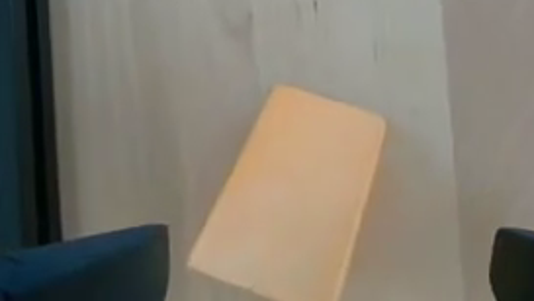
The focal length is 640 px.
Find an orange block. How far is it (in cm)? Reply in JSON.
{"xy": [276, 241], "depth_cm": 15.2}
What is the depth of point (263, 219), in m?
0.15
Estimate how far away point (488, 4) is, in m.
0.15
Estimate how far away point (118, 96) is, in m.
0.16
